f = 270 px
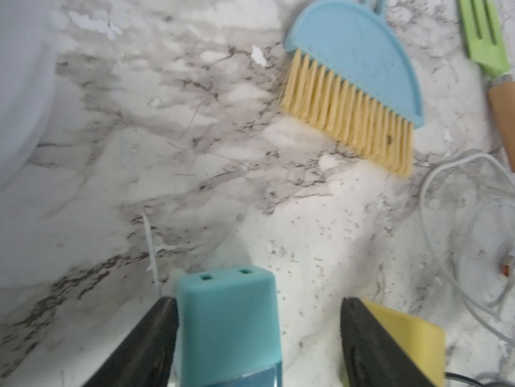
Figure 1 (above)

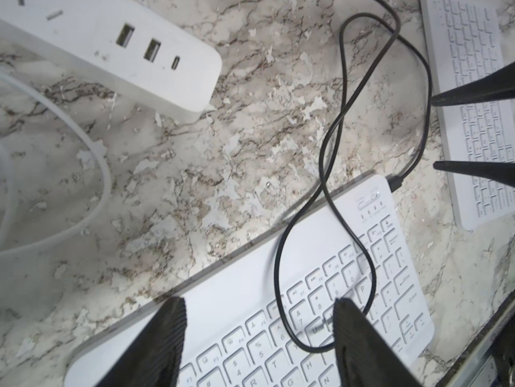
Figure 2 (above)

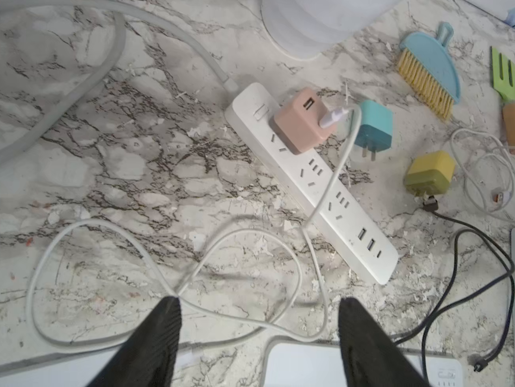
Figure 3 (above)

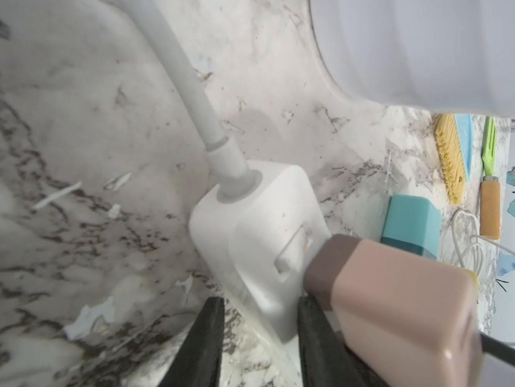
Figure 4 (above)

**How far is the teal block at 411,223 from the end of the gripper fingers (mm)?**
140

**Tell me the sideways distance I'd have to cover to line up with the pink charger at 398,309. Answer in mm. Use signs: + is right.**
+40

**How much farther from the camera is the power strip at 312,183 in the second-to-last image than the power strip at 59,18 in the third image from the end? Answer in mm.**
123

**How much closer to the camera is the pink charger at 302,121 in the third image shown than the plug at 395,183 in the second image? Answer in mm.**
36

